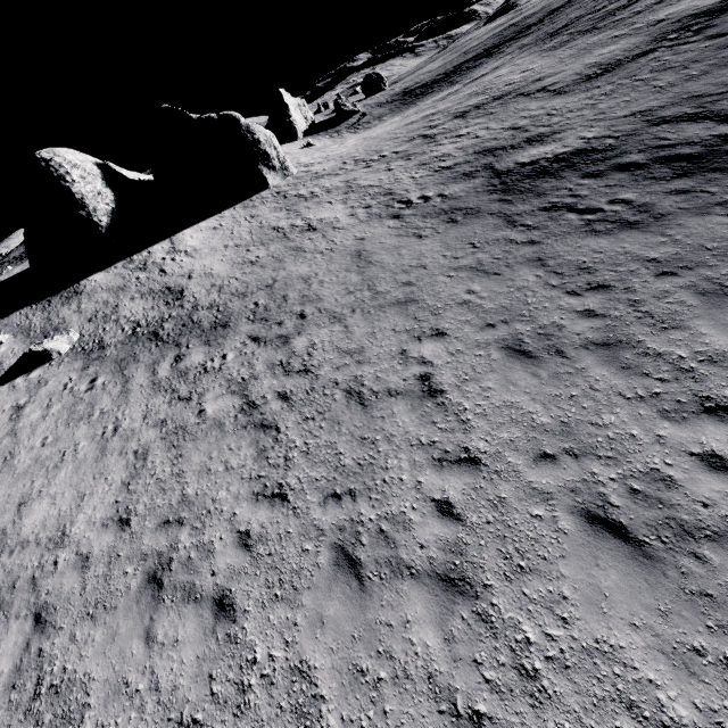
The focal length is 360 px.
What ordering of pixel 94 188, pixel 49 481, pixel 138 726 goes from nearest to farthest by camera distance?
pixel 138 726, pixel 49 481, pixel 94 188

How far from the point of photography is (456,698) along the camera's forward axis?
462cm

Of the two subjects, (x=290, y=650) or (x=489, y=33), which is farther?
(x=489, y=33)

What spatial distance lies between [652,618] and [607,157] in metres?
15.5

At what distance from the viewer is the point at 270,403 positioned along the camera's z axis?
10.4 metres

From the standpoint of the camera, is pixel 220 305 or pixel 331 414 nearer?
pixel 331 414

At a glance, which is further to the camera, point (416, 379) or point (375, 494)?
point (416, 379)

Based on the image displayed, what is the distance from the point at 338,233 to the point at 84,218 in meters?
17.3

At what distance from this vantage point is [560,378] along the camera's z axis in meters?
7.62

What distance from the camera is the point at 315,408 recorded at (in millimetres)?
9664

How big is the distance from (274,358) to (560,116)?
19.4 m

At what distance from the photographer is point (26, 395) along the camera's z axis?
14.8 meters

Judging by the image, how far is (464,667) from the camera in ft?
15.8

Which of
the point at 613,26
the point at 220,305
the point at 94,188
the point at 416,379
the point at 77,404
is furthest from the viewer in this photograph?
the point at 613,26

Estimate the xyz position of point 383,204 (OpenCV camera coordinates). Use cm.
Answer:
(105, -845, 1925)

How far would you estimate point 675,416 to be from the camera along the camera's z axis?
6188 millimetres

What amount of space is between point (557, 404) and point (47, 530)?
1257cm

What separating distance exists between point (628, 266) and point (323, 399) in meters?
8.56

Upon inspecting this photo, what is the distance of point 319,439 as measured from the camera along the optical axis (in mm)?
8805

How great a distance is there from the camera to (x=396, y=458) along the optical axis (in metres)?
7.62

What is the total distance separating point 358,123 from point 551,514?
7117 cm

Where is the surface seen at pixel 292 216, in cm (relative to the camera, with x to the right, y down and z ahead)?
(-443, -918, 2269)

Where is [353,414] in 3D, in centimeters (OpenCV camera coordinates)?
(-27, 125, 902)
